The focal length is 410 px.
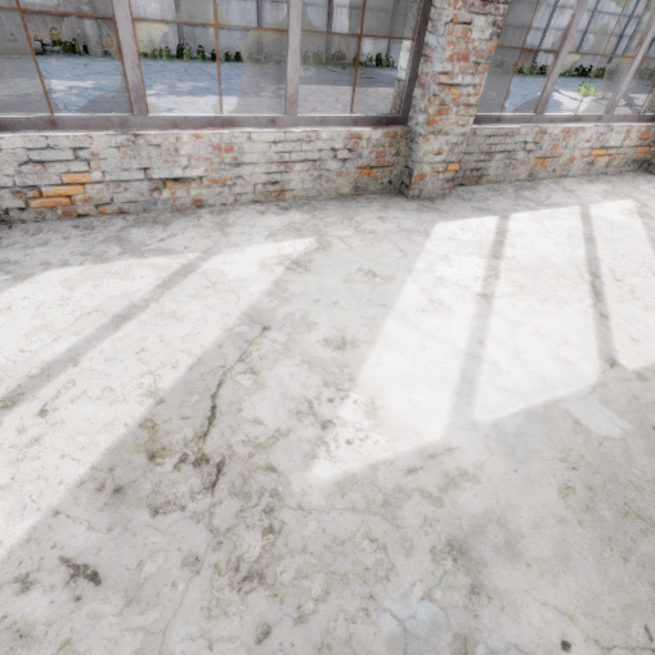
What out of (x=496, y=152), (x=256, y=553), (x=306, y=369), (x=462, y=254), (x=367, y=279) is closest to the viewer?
(x=256, y=553)

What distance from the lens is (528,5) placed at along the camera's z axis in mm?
18616

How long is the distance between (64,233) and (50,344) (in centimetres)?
134

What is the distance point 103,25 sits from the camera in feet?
45.0

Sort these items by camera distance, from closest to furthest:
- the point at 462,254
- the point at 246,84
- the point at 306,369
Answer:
the point at 306,369, the point at 462,254, the point at 246,84

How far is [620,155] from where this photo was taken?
19.0 ft

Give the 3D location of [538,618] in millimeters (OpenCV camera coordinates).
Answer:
(856, 1173, 1684)

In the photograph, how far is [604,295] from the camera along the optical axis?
138 inches

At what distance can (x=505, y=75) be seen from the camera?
63.5 feet

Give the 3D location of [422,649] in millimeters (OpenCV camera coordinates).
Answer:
(361, 1206, 1578)

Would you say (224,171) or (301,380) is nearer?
(301,380)

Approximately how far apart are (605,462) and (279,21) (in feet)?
61.0

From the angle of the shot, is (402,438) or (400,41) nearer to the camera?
(402,438)

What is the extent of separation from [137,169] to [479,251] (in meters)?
3.15

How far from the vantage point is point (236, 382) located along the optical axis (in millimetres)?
2428

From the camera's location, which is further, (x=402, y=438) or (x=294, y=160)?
(x=294, y=160)

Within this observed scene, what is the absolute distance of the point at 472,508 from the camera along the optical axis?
200 cm

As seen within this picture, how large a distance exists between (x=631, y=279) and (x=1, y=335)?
16.3ft

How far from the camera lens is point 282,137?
12.5ft

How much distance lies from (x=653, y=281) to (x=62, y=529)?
4.78 metres

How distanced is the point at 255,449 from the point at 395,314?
145 centimetres

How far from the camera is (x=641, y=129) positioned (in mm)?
5620

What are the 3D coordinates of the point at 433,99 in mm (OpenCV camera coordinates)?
(1030, -2216, 3909)
